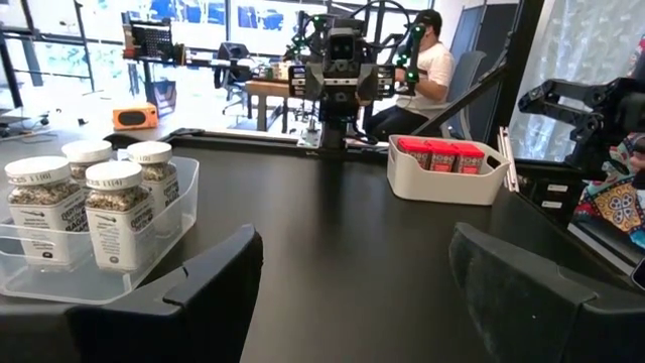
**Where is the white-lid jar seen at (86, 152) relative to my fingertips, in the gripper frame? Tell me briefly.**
Go 9.5 inches left, 0.9 inches down and 8.1 inches forward.

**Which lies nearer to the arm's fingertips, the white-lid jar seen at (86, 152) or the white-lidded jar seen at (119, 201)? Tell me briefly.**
The answer is the white-lidded jar.

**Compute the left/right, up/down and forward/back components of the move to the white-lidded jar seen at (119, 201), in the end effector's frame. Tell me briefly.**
It's 7.6 inches left, 2.2 inches down and 6.5 inches forward.

